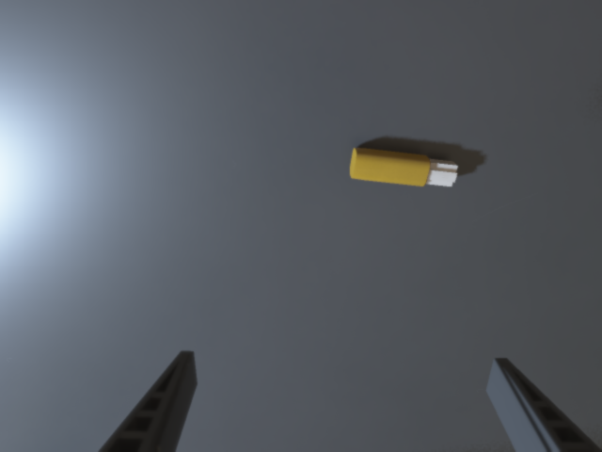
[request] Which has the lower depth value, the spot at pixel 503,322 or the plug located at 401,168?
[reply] plug located at 401,168
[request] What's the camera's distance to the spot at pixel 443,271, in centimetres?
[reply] 26.2
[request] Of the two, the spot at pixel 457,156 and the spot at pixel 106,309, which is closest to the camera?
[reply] spot at pixel 457,156
